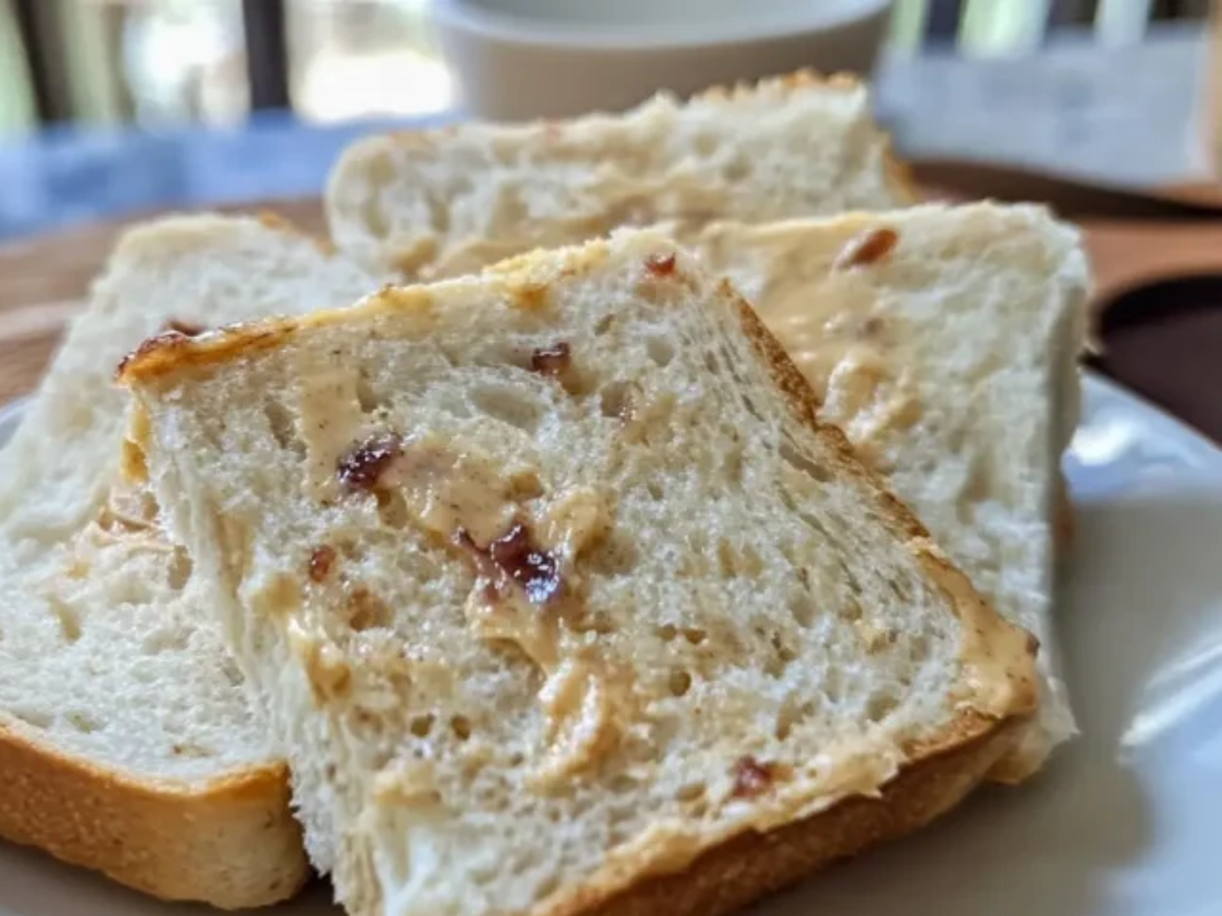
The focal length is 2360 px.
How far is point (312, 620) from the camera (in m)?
0.299
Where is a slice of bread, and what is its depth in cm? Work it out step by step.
Location: (567, 614)
Opposite edges: (123, 370), (926, 821)
Size in pixels = √((926 - 123)² + (821 - 370)²) = 921 px
Physical size ≈ 12.0 cm
Distance from the camera = focal length · physical size / size in pixels = 2360 · 12.0 / 921 = 30.7 cm
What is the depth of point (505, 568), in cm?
30.7
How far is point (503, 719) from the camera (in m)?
0.295
